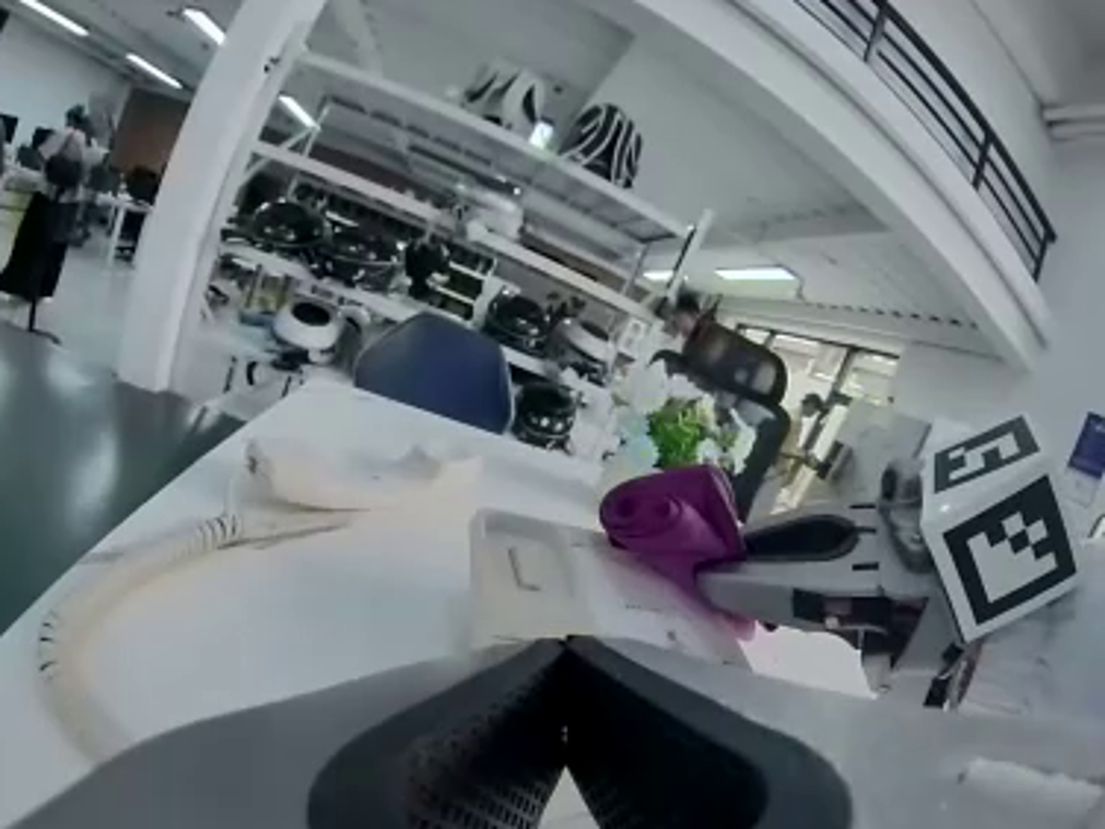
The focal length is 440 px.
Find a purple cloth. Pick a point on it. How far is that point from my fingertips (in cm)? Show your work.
Where the fingertips would meet: pixel (593, 616), depth ≈ 11.0 cm
Purple cloth: pixel (677, 521), depth ≈ 23.8 cm
Forward = object depth - fingertip depth = 23.8 - 11.0 = 12.8 cm
Right of the fingertips ≈ 5.6 cm
Down from the fingertips ≈ 0.7 cm
Straight-line distance = √(forward² + right² + down²) = √(12.8² + 5.6² + 0.7²) = 14.0 cm
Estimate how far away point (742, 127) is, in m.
2.322
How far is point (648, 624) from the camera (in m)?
0.224
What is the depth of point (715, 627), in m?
0.243
